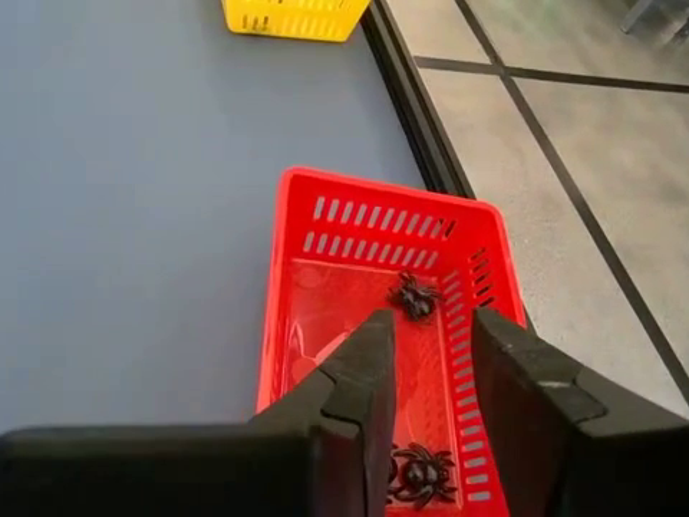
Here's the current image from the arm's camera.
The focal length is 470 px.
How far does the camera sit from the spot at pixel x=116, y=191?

Estimated at 10.0 inches.

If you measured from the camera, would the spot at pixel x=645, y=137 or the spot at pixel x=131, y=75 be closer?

That would be the spot at pixel x=131, y=75.

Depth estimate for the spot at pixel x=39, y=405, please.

7.6 inches, roughly.

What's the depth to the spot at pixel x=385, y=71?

14.3 inches.

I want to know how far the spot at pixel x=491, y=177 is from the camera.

Approximately 60.5 inches.

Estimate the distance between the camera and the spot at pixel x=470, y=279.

Roughly 9.6 inches.

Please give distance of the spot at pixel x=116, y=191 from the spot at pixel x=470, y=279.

About 7.5 inches.

